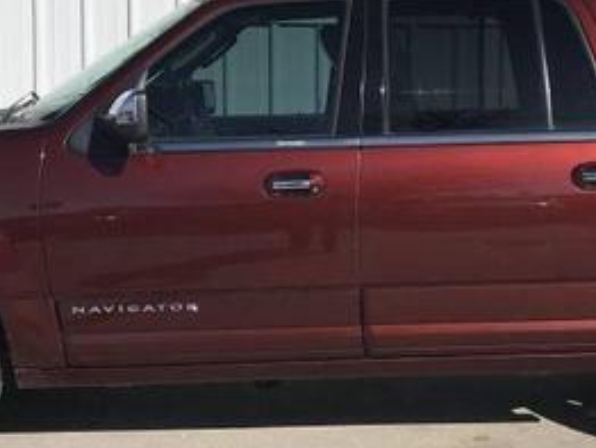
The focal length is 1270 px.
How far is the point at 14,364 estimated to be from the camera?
481cm

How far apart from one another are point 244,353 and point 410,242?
75cm

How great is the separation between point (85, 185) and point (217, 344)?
0.76 m

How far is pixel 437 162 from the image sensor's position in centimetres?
462

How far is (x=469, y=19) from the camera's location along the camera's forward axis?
4.80 metres

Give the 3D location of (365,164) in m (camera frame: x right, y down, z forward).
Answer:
(0.25, -0.22, 4.63)

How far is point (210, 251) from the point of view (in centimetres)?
464

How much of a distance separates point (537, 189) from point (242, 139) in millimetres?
1103

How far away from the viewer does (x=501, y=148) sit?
4.63 m

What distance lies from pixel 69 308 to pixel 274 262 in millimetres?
766

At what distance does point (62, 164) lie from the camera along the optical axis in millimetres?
4644

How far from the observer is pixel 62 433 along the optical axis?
5373 millimetres

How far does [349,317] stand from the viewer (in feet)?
15.5

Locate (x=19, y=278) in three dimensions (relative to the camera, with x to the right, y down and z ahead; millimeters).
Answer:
(-1007, 194, 4693)

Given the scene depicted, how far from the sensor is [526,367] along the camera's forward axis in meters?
4.83

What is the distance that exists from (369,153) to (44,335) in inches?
53.8

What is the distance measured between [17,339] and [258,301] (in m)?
0.90

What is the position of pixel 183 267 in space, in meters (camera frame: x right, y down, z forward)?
(-0.42, 0.15, 4.66)
